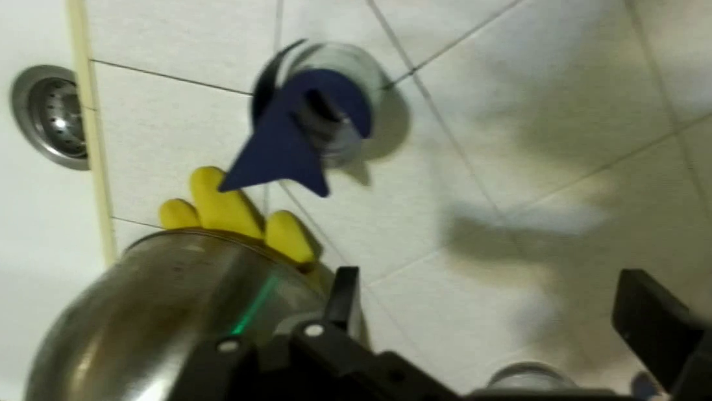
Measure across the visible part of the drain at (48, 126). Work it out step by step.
Real size ≈ 9.6 cm
Edge pixels: (39, 65), (54, 162)
Size in pixels = √((54 − 39)² + (162 − 65)²) = 98 px
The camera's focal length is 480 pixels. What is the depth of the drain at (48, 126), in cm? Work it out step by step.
Depth = focal length × real size ÷ size in pixels = 480 × 9.6 ÷ 98 = 47.0 cm
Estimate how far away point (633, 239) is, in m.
0.308
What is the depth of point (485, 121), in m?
0.276
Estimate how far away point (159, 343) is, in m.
0.236
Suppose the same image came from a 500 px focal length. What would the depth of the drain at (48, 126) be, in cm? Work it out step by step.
Depth = focal length × real size ÷ size in pixels = 500 × 9.6 ÷ 98 = 49.0 cm
